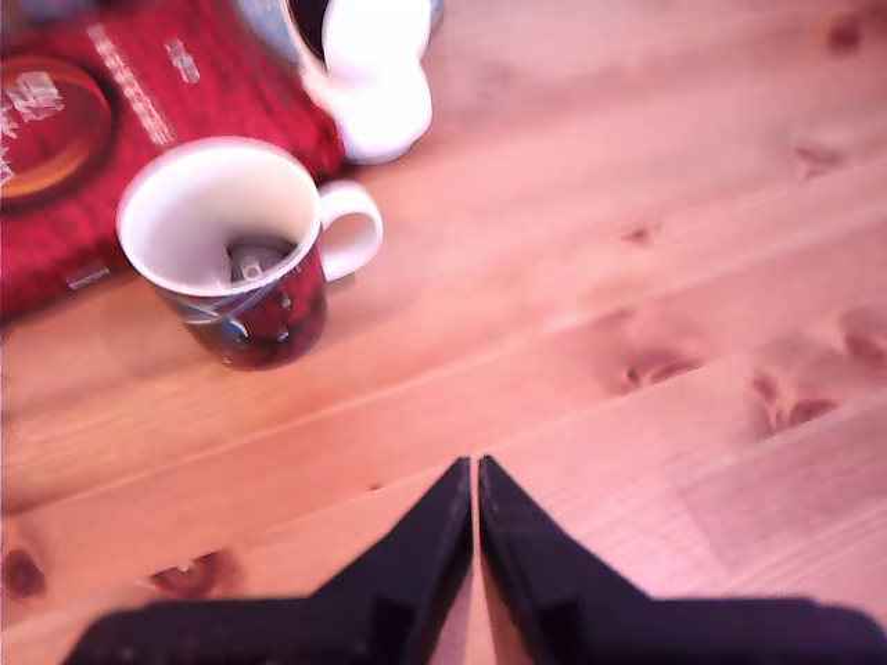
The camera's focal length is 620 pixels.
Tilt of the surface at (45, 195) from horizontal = 8°
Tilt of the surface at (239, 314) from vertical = 3°
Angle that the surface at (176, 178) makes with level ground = 75°
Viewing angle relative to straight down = 29°
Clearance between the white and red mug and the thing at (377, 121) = 52 mm
